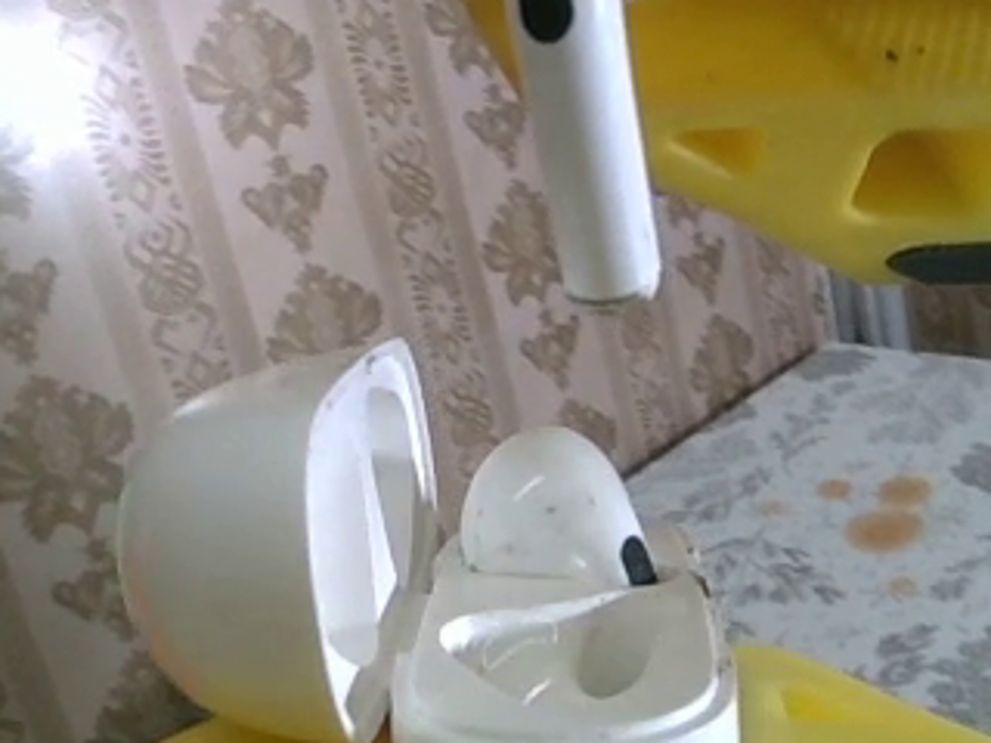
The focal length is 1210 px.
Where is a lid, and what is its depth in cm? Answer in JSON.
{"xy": [280, 499], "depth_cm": 6.6}
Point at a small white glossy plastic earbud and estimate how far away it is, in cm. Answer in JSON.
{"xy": [549, 509], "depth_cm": 8.8}
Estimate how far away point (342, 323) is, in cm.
61.7
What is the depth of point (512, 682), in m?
0.069
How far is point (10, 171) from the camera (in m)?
0.501
